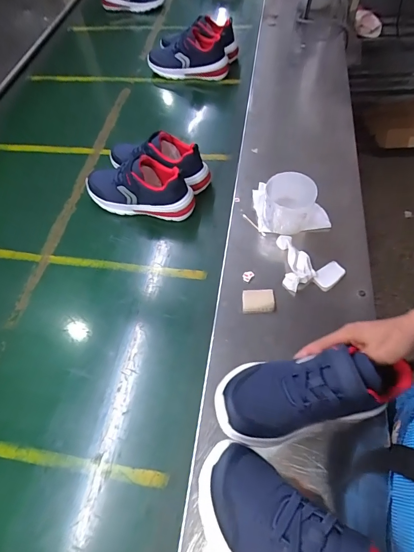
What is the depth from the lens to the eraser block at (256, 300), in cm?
61.2
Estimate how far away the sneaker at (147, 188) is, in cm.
76.2
